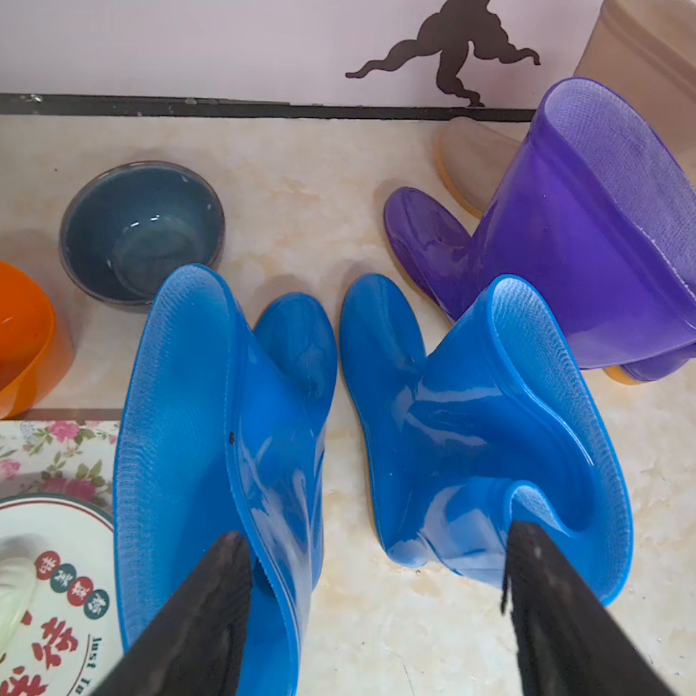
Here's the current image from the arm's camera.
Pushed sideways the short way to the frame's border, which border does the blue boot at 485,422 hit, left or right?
Right.
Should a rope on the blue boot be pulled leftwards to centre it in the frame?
Yes.
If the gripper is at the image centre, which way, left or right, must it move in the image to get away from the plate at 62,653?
Right.
